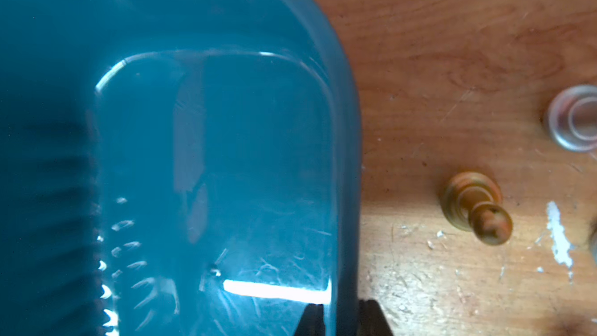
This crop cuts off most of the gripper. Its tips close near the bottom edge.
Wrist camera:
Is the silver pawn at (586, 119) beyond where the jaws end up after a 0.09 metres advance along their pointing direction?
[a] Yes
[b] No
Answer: [b]
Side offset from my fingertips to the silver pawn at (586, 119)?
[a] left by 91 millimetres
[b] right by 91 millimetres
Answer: [b]
